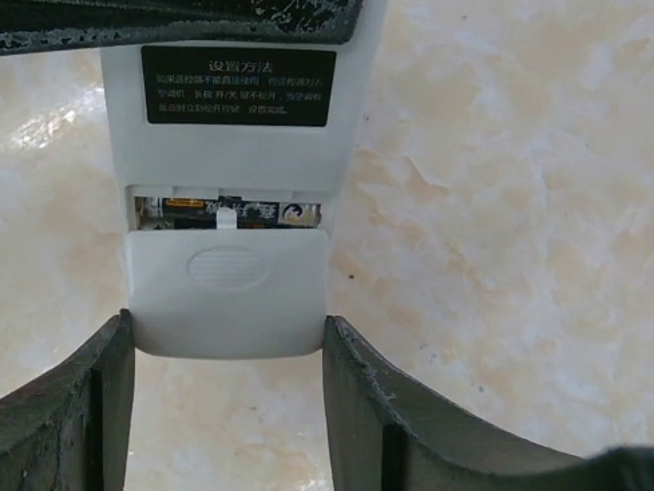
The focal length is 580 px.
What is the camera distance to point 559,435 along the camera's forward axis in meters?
0.30

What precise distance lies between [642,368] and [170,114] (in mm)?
283

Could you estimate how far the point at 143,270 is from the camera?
0.13 m

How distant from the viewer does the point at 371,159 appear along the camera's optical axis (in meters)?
0.30

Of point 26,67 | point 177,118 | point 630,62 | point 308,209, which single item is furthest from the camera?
point 630,62

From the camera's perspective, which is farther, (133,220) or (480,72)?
(480,72)

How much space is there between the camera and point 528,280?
0.30m

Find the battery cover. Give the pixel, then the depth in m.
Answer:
(226, 277), 0.138 m

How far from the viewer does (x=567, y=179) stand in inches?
12.12

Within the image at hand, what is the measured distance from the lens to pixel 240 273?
5.44 inches

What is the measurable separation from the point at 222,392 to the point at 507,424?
5.52 inches

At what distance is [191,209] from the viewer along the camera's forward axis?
0.13 meters

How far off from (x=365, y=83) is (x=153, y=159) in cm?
4.6

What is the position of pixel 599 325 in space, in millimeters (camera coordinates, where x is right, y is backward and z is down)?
(133, -305, 40)

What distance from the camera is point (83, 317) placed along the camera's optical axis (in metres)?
0.27

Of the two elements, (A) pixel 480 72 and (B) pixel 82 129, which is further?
(A) pixel 480 72

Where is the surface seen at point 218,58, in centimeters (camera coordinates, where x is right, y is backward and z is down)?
(-2.0, -10.3, -3.4)

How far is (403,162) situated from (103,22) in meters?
0.22
